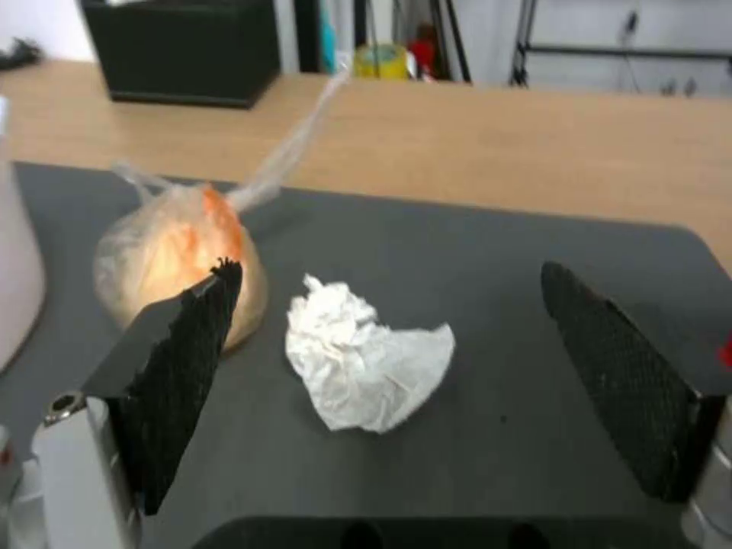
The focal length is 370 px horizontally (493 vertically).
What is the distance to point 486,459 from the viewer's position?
0.624 ft

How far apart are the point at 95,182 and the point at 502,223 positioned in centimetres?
37.9

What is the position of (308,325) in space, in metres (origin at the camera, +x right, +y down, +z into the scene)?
(-0.033, 0.022, 0.208)

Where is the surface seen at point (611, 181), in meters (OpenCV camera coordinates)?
(0.257, -0.073, 0.390)

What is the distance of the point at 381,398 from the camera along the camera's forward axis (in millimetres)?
199

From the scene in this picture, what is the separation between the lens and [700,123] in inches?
19.36

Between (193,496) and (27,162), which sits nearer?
(193,496)

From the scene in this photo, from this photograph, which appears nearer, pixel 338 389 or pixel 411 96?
pixel 338 389

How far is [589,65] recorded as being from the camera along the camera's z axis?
96.56 inches

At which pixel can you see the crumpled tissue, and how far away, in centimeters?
[366, 365], 20.2 centimeters

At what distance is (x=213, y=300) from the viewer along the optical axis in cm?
10.9

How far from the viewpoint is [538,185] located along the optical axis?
37.8cm

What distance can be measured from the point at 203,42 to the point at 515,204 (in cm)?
37.2

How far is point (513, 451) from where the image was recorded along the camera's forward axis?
0.19 m

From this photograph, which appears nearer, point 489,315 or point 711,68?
point 489,315

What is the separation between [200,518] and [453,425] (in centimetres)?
12.9

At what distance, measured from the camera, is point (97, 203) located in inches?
13.03

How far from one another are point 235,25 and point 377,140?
0.19 metres
